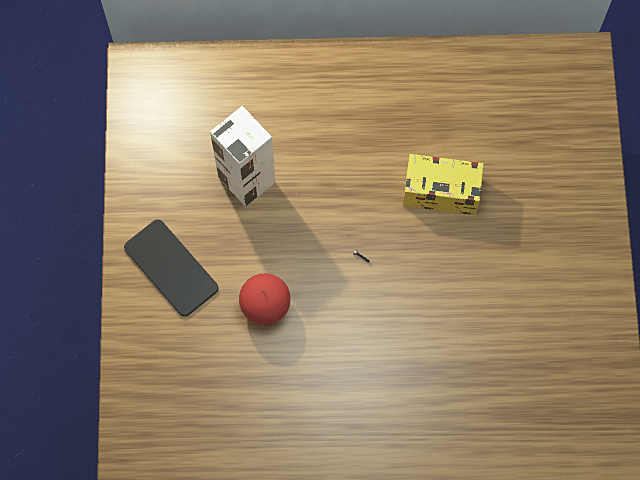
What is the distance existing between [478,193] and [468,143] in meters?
0.13

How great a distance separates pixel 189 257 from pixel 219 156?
7.17 inches

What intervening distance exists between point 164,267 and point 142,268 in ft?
0.12

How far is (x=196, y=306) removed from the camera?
2357 mm

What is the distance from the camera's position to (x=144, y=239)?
2393 mm

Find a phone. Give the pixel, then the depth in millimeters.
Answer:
(171, 267), 2378 millimeters

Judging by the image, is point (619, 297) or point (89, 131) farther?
point (89, 131)

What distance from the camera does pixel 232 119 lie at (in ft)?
7.39

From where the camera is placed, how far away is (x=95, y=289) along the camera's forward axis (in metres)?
3.16

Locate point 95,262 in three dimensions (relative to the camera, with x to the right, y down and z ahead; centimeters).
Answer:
(-48.5, 4.9, 318.0)

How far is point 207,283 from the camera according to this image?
93.28 inches

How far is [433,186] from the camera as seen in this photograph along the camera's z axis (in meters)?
2.36

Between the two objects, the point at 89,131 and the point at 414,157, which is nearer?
the point at 414,157

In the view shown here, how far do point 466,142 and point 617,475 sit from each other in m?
0.60

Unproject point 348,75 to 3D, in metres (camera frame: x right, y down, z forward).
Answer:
(0.048, -0.279, 2.493)

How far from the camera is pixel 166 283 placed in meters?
2.37

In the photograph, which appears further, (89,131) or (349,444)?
(89,131)

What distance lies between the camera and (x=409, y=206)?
2.42 metres
